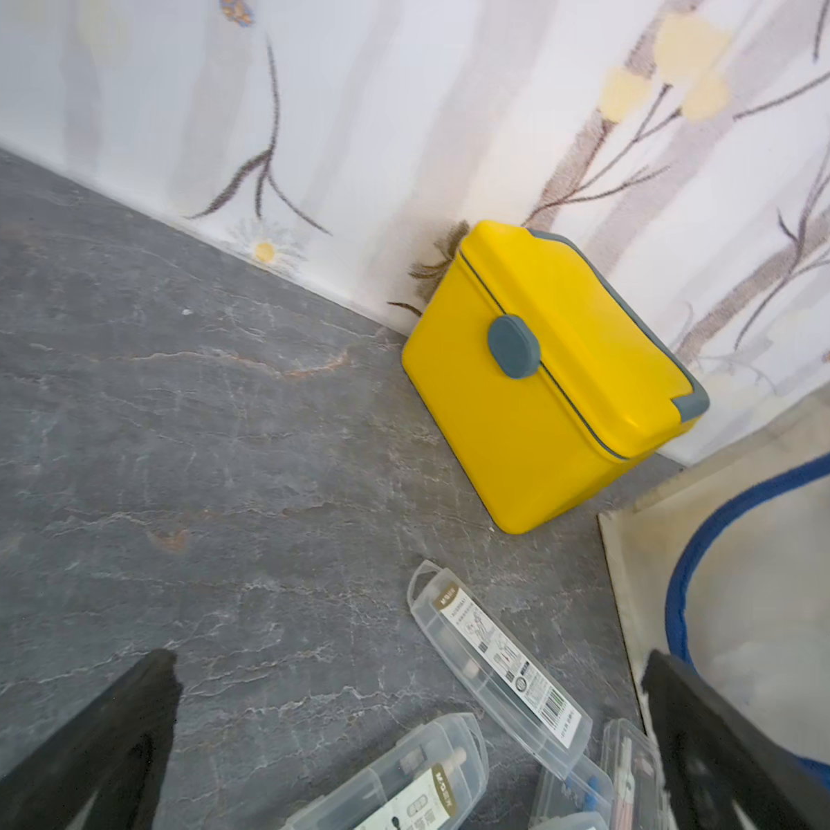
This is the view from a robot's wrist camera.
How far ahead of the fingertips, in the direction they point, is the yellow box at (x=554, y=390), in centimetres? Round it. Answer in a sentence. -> To be level with the yellow box at (x=554, y=390), the gripper must still advance 23cm.
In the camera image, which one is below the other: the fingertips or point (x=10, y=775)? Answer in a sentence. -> Point (x=10, y=775) appears below the fingertips in the camera image.
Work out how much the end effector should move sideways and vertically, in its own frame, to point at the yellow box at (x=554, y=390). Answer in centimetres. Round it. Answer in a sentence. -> To center the yellow box at (x=554, y=390) on the tool axis, the gripper moves 10cm right and 5cm down.
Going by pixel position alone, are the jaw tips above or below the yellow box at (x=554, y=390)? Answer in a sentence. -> The jaw tips appear below the yellow box at (x=554, y=390) in the image.
